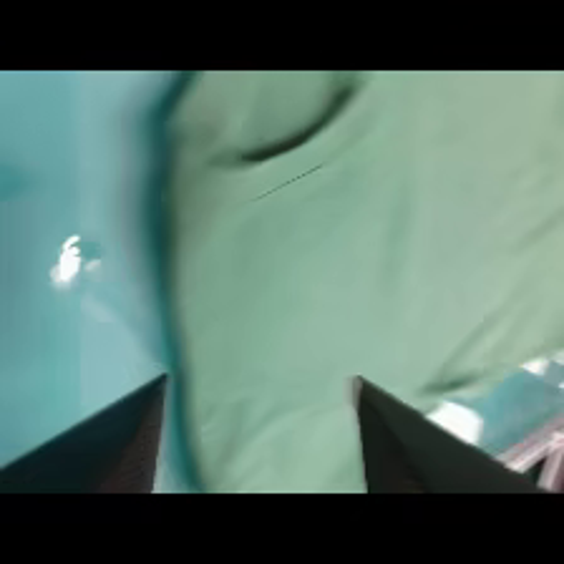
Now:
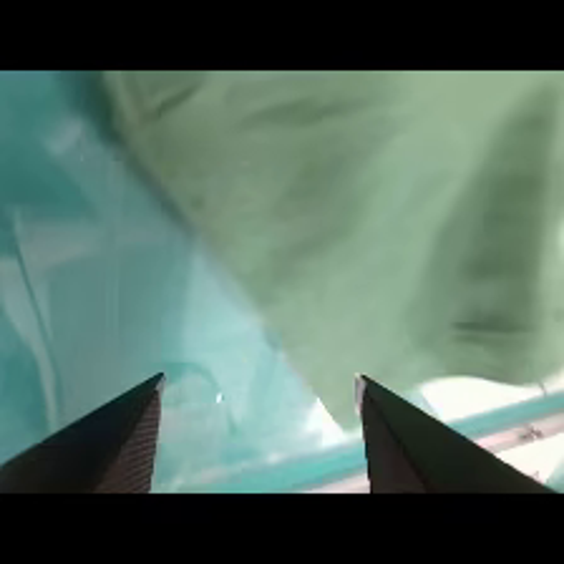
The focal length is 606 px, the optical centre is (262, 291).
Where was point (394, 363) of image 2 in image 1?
[348, 479]
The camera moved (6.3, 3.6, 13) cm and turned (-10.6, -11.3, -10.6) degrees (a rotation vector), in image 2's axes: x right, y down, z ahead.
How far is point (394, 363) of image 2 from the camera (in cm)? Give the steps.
Same point in image 1: (348, 479)
Lens distortion: small
With the camera's turn undone = (348, 479) rotated by (10.6, 11.3, 10.6) degrees = (442, 391)
Disparity in x = 442 − 394 = 48 px
Pixels from centre = 442 − 262 = 180 px
Depth = (focal length × move right − pixels from centre × move ahead) ÷ disparity = (606 × 6.3 − 180 × 13) ÷ 48 = (3817.8 − 2340) ÷ 48 = 1477.8 ÷ 48 = 30.8 cm
